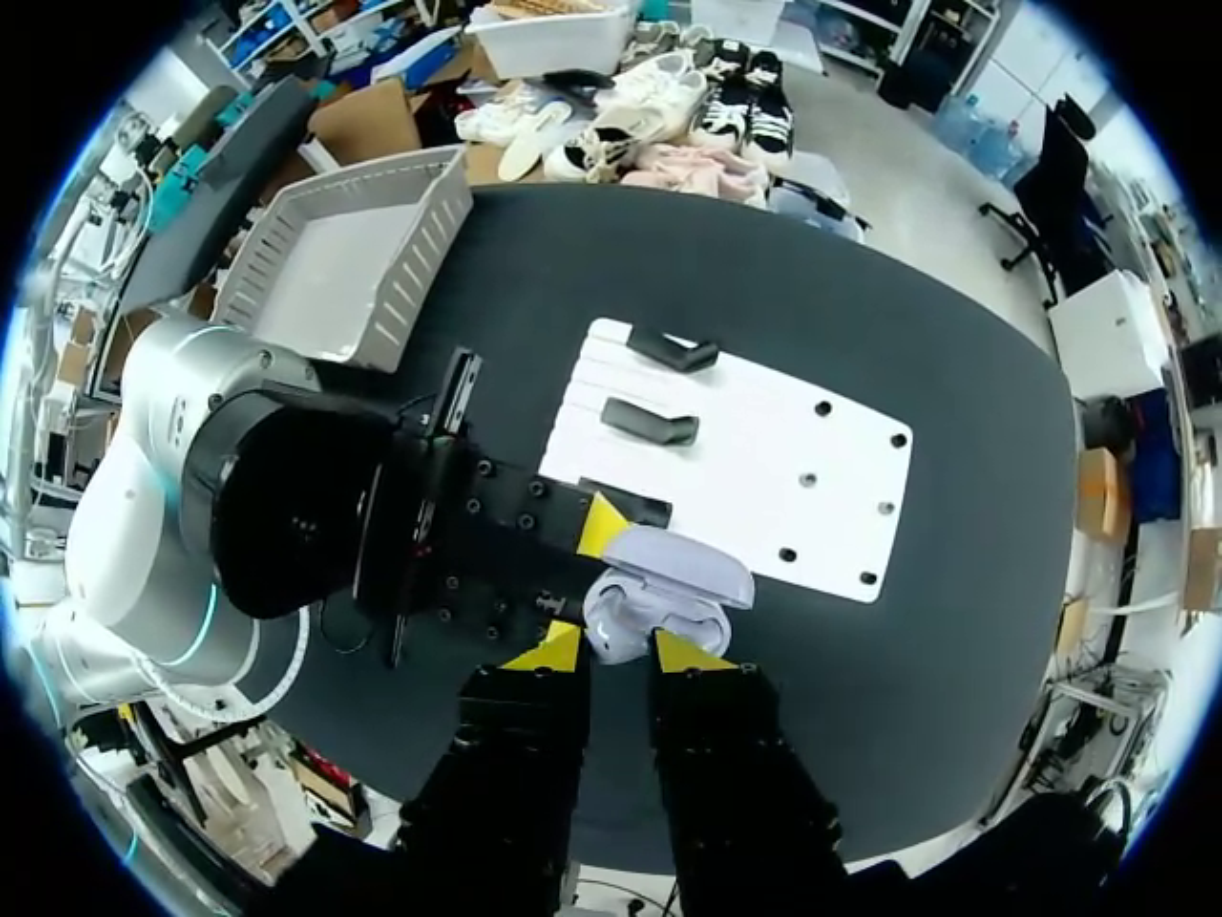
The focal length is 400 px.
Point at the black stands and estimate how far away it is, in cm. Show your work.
Position in the image: (650, 419)
Edge pixels: (603, 412), (695, 435)
Size in the image = √((695 - 603)² + (435 - 412)²) = 95 px
Real size ≈ 6.6 cm
Depth = focal length · real size / size in the image = 400 · 6.6 / 95 = 27.8 cm
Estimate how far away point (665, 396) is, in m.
0.305
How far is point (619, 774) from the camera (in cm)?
28.9
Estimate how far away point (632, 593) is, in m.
0.125
